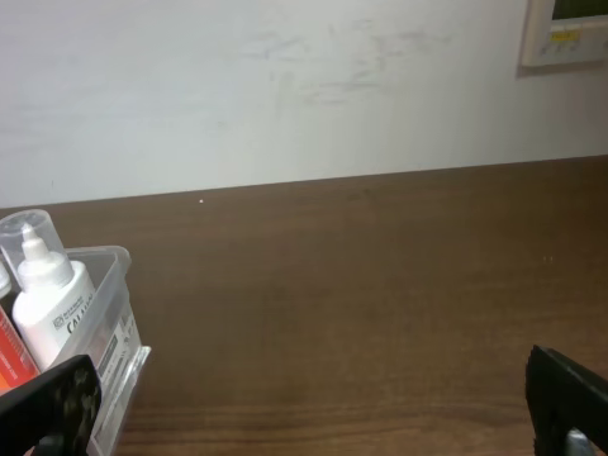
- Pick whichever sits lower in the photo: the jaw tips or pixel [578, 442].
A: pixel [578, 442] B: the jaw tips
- A
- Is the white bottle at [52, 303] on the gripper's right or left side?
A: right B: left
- B
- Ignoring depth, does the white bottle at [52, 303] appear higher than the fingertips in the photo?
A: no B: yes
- B
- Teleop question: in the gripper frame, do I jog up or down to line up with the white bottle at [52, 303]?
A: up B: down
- B
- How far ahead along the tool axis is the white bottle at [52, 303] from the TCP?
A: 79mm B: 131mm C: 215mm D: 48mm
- B
